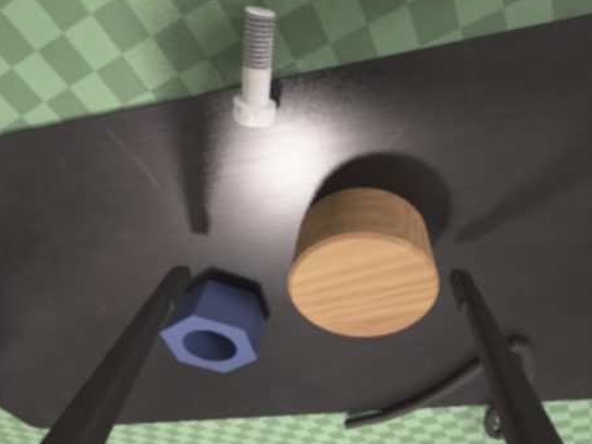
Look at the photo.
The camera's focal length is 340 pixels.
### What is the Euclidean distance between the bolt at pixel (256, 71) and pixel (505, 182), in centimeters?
9.2 cm

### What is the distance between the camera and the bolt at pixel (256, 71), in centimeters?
9.7 cm

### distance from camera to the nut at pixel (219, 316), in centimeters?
15.5 cm

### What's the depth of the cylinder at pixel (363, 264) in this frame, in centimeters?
11.0 cm

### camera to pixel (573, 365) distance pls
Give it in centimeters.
17.2 cm

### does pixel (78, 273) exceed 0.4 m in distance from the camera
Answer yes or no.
no

